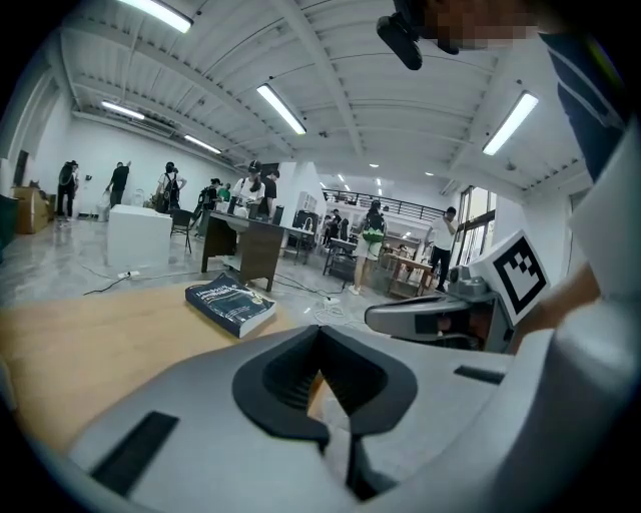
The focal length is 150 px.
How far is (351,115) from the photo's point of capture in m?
1.905

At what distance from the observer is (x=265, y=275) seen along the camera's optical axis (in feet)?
4.942

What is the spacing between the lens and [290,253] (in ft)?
12.131

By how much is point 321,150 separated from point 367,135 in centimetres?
127.1

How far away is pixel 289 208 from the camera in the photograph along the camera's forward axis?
3.725 m

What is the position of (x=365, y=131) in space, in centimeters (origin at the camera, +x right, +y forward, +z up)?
(91.1, 229.6, 223.5)

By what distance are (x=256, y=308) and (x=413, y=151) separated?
358.5 cm

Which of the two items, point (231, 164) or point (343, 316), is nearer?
point (343, 316)

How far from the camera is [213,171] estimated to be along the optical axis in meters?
4.233

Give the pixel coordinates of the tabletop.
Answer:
(71, 351)

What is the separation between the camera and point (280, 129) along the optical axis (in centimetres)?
279.2

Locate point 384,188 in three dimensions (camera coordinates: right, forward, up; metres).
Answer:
(2.324, 4.686, 2.161)

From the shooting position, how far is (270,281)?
63.21 inches

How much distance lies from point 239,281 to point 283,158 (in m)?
3.875

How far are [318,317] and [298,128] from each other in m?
2.951

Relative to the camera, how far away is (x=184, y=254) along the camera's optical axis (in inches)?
74.14

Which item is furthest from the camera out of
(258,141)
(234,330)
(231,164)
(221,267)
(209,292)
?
(231,164)

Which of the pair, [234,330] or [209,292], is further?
[209,292]
